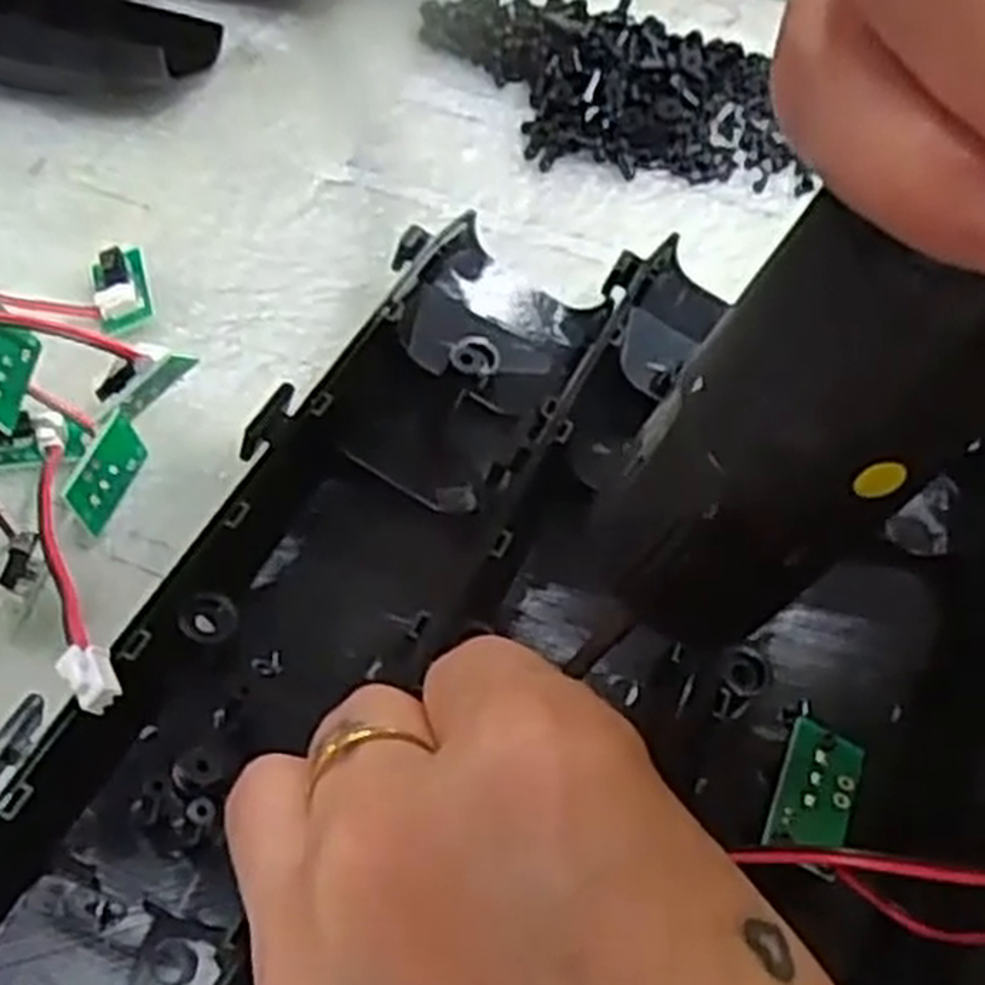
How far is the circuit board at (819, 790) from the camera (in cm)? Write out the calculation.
Edges: (809, 716), (776, 847)
Physical size: about 2.5 cm
Apparent size = sqrt((809 - 776)^2 + (847 - 716)^2) = 135 px
Focal length: about 1140 px
Distance from the camera = focal length * physical size / apparent size = 1140 * 2.5 / 135 = 21.1 cm
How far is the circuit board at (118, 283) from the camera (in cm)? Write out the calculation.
Edges: (121, 245), (121, 332)
Physical size: about 2.3 cm
Apparent size = 332 - 245 = 87 px
Distance from the camera = focal length * physical size / apparent size = 1140 * 2.3 / 87 = 30.1 cm
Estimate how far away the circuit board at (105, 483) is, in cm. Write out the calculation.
Edges: (133, 425), (76, 520)
Physical size: about 2.6 cm
Apparent size = sqrt((133 - 76)^2 + (520 - 425)^2) = 111 px
Distance from the camera = focal length * physical size / apparent size = 1140 * 2.6 / 111 = 26.7 cm
